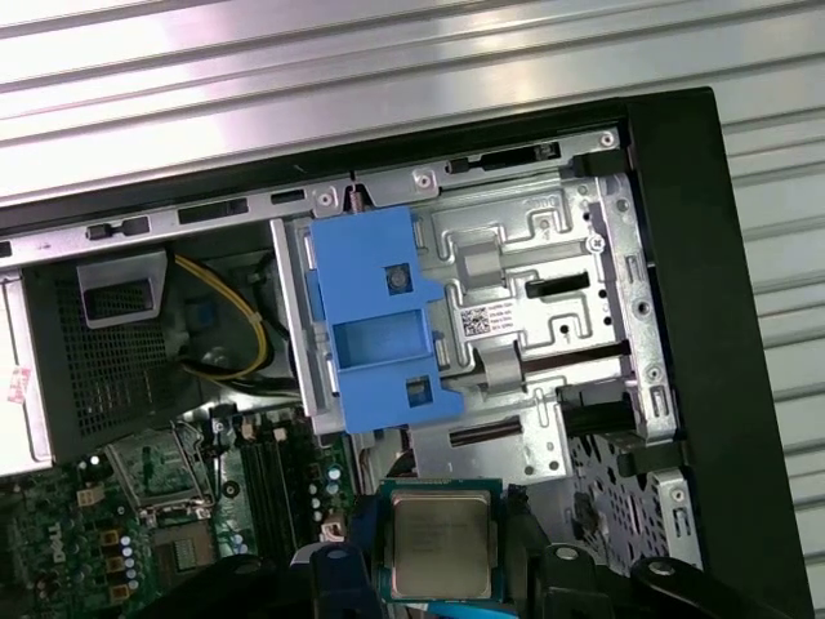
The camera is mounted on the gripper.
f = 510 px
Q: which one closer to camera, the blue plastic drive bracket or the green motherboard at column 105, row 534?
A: The blue plastic drive bracket
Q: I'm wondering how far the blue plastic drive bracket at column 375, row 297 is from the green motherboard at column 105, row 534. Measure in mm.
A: Around 280 millimeters
